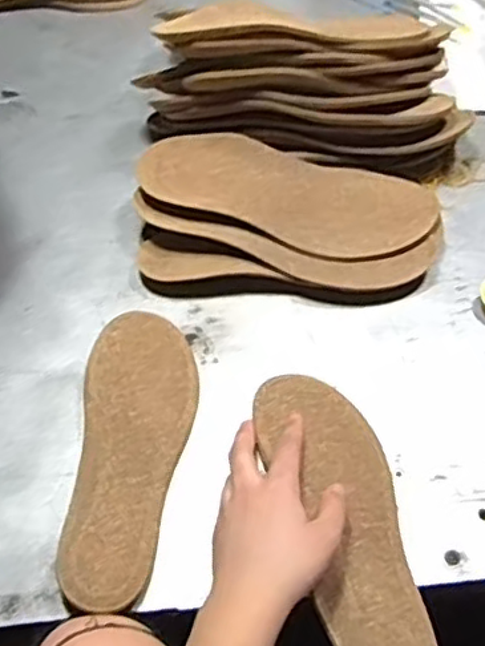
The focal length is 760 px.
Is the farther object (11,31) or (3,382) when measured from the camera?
(11,31)

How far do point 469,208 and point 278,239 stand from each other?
0.621 ft

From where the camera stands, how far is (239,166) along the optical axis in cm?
68.1

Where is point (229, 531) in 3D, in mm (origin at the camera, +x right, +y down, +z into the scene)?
(-8, 133, 476)

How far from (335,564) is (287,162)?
1.176 ft

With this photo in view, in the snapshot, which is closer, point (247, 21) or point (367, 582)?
point (367, 582)

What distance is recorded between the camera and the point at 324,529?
0.470 m

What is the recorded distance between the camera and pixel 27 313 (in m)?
0.666

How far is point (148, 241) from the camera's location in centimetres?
68.1

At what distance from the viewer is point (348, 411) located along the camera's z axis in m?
0.586

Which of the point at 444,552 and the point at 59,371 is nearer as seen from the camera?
the point at 444,552

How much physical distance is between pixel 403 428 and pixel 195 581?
0.645 feet

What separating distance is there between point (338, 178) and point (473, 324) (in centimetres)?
17.8

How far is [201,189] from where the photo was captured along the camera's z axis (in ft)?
2.191

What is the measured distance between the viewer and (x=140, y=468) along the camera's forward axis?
55.4cm

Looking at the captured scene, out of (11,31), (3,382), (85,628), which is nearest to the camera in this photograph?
(85,628)

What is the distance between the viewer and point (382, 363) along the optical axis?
0.621m

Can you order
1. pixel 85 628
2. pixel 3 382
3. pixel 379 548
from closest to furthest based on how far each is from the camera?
pixel 85 628 → pixel 379 548 → pixel 3 382

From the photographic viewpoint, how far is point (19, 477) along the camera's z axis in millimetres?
571

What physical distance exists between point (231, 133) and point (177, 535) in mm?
356

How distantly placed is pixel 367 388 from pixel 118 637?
26.9 cm

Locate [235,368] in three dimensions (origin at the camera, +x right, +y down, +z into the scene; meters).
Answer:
(-0.006, 0.038, 0.613)

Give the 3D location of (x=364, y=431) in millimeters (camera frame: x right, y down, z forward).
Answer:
(93, 83, 576)
